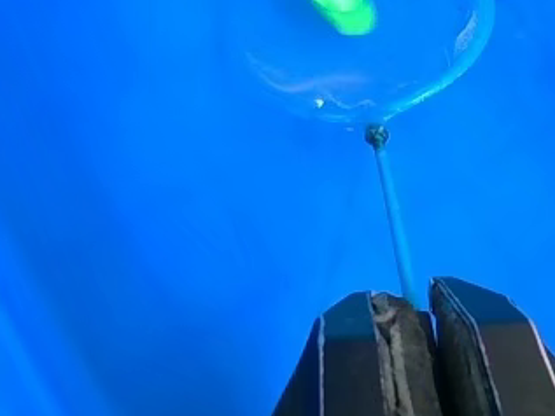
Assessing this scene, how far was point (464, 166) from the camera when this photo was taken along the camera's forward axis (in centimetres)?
18.3

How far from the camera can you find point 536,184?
18.4 centimetres

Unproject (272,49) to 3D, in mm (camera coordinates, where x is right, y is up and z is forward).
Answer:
(-1, 41, 188)

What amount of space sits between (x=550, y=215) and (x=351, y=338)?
0.13 meters

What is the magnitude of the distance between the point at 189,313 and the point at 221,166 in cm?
3.9

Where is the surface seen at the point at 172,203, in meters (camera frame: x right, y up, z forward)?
(-0.026, 0.001, 0.175)

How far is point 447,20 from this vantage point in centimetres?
19.7

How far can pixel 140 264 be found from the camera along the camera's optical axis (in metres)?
0.17

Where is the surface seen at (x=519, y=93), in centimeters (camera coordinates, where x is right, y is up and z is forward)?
(6.8, 3.2, 19.4)

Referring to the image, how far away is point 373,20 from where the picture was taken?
190 mm

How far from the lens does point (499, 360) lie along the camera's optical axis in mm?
65

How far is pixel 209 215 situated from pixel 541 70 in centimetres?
10.4

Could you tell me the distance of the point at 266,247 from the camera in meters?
0.17

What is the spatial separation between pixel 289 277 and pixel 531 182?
72 mm

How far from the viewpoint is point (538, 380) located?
63 mm

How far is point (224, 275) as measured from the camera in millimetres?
168
